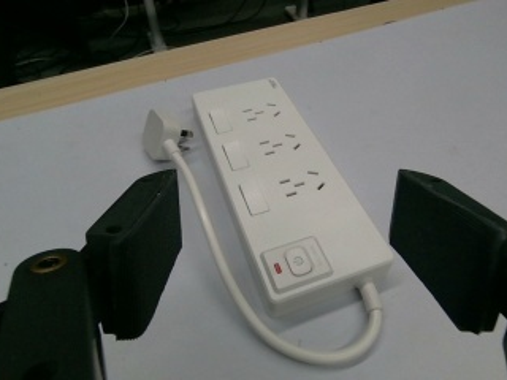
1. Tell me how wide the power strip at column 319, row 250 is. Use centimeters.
8.3 cm
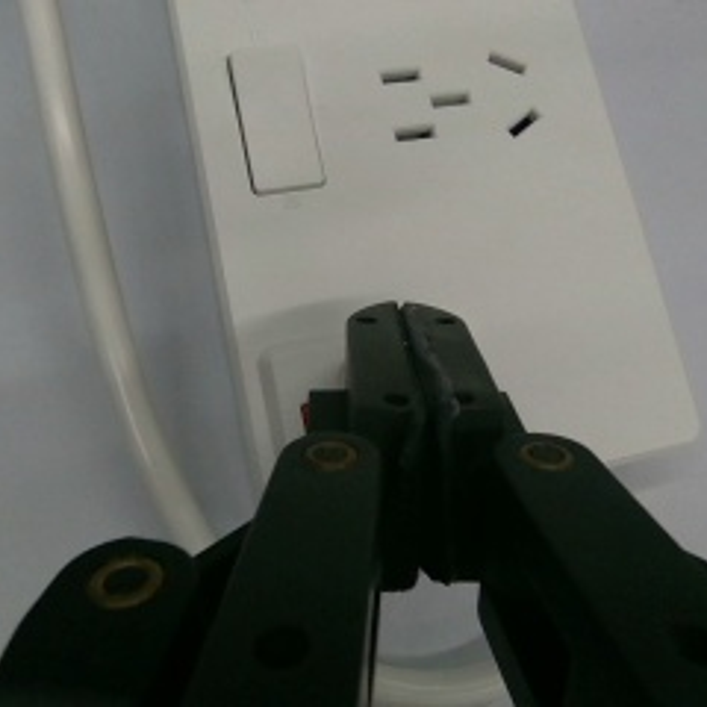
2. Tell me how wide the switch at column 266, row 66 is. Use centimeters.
1.3 cm
